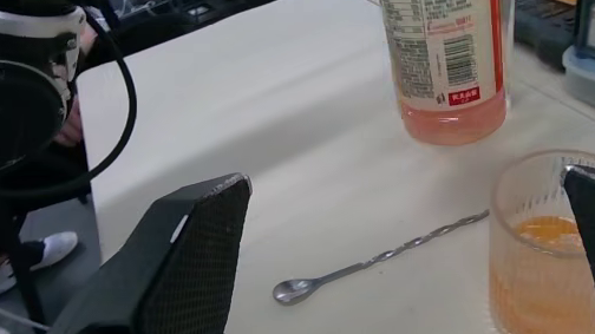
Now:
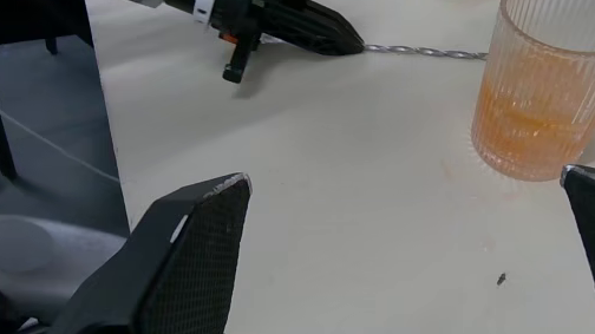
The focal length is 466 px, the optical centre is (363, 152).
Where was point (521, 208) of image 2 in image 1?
out of view
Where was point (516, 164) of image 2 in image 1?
out of view
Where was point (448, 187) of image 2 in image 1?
out of view
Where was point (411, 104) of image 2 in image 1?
[421, 281]
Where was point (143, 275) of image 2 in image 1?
on the gripper
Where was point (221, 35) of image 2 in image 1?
hidden
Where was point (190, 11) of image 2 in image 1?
hidden
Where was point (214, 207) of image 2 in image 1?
on the gripper
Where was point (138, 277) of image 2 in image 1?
on the gripper
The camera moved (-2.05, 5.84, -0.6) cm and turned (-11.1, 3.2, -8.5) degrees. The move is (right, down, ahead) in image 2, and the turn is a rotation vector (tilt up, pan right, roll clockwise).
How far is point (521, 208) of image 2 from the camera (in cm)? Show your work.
Same point in image 1: out of view, so can't triangulate
Depth by eye ~ 26.1 cm
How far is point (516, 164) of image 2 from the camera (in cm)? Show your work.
Same point in image 1: out of view, so can't triangulate
Depth by eye ~ 26.3 cm
